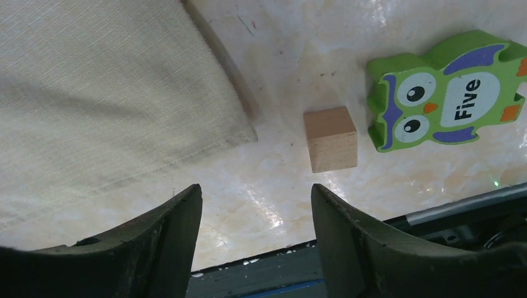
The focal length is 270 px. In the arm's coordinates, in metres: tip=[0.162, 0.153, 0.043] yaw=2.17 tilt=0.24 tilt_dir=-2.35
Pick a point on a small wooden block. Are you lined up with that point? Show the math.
Small wooden block: at (330, 127)
Going straight down, the gripper lands at: (259, 152)
Gap right in the image: about 0.038 m
Gap up in the image: about 0.031 m
Image right, in the arm's axes = (cos(yaw), sin(yaw)) = (cos(2.17), sin(2.17)) = (-0.564, 0.826)
Image up, in the arm's axes = (-sin(yaw), cos(yaw)) = (-0.826, -0.564)
Move = gap right * image right + gap up * image up = 0.038 * (-0.564, 0.826) + 0.031 * (-0.826, -0.564) = (-0.047, 0.014) m
Target = tip + move = (0.162, 0.153) + (-0.047, 0.014) = (0.115, 0.167) m
Length of the move = sqrt((-0.047)^2 + 0.014^2) = 0.049 m
Lined up (within 0.02 m)? 0.049 >= 0.02, so no
